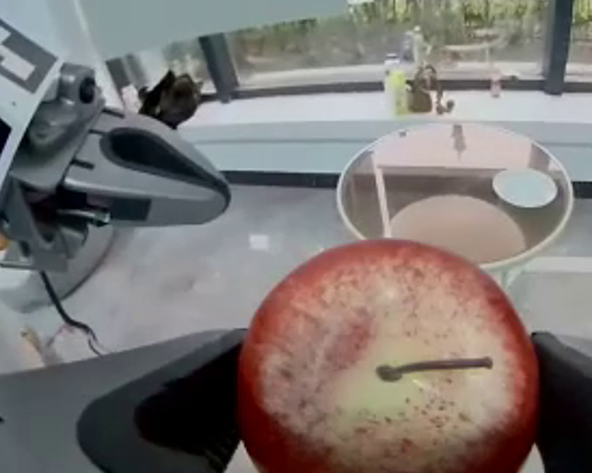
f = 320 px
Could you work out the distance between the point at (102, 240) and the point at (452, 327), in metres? 2.18
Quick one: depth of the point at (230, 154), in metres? 1.76
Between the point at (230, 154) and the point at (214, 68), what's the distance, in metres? 0.50
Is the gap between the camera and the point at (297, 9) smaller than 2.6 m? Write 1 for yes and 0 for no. 1
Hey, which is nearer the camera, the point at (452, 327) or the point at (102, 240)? point at (452, 327)
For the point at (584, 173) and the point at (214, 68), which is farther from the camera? point at (214, 68)
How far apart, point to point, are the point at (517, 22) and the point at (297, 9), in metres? 1.01
